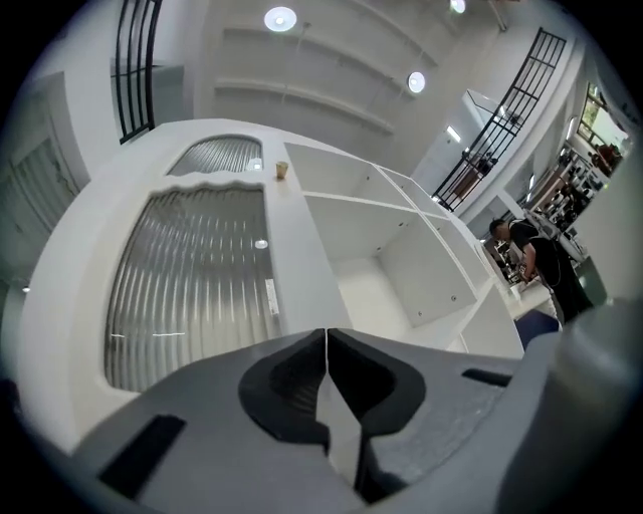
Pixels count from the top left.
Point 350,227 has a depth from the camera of 0.390 metres.
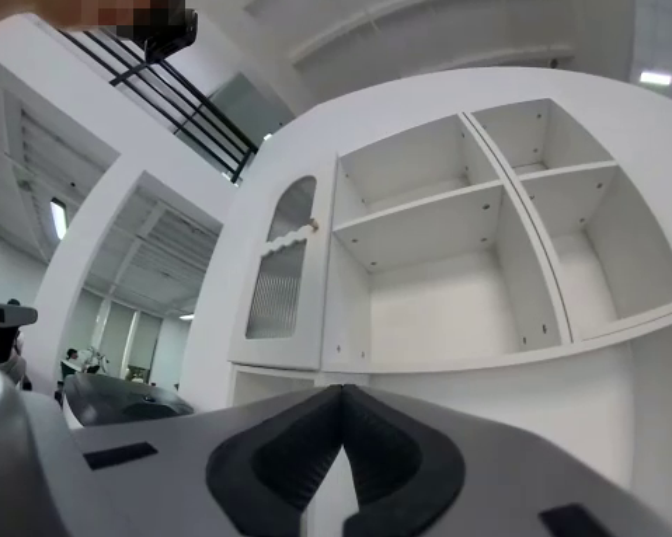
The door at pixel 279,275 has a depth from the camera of 0.533 metres.
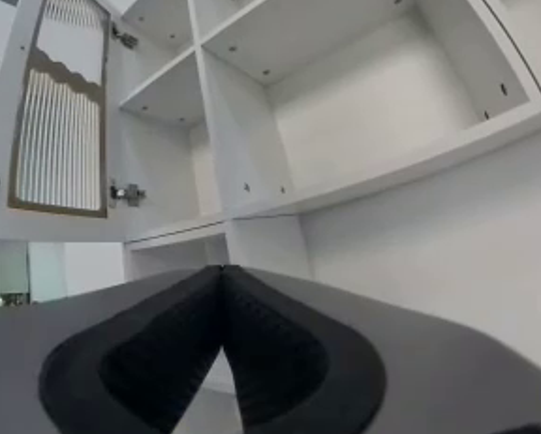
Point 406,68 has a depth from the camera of 0.485 metres.
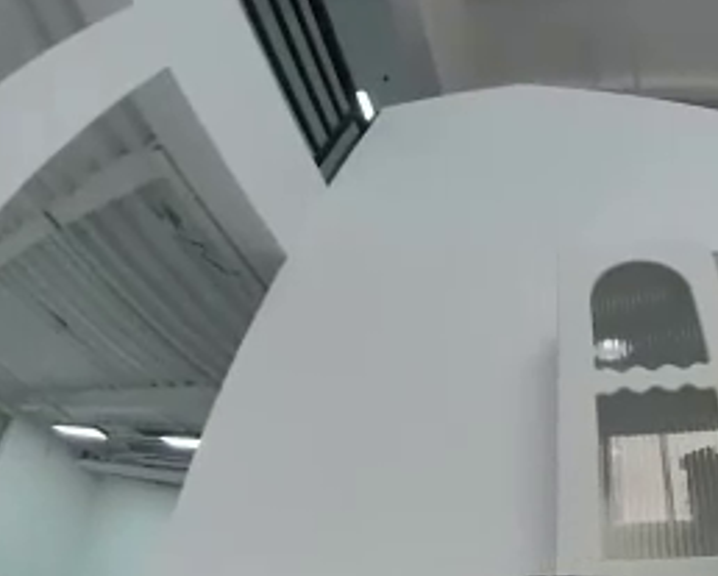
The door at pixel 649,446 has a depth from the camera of 0.433 metres.
